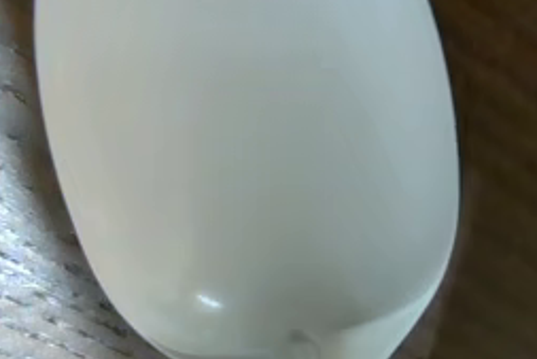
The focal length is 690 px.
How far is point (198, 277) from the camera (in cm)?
7.3
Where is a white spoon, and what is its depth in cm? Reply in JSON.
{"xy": [245, 90], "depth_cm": 6.3}
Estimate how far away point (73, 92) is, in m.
0.062
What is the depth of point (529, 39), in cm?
6.5
